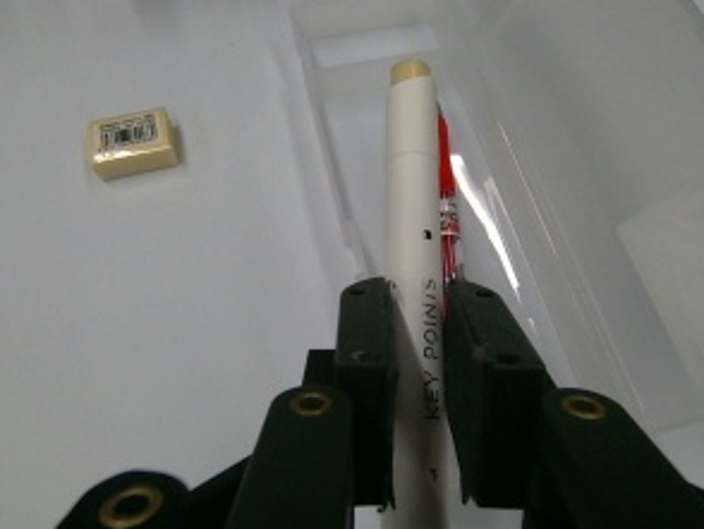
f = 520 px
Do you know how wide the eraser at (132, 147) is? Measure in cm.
2.4 cm
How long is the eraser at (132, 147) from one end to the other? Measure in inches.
Approximately 1.4 in.
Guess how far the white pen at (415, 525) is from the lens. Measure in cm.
It's 8.1 cm away.
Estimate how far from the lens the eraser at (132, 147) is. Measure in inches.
Depth: 8.2 in.
